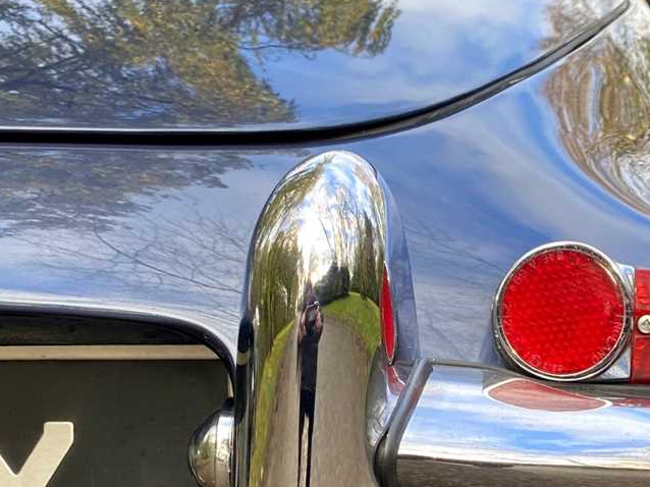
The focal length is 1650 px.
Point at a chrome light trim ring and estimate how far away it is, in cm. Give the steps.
Location: (621, 289)
Opposite edges: (498, 350), (631, 276)
Size in pixels = √((631 - 498)² + (350 - 276)²) = 152 px
Physical size ≈ 7.7 cm
Distance = focal length · physical size / size in pixels = 1650 · 7.7 / 152 = 83.6 cm
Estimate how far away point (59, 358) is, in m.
0.813
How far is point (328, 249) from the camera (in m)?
0.739
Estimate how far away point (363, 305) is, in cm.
74.6
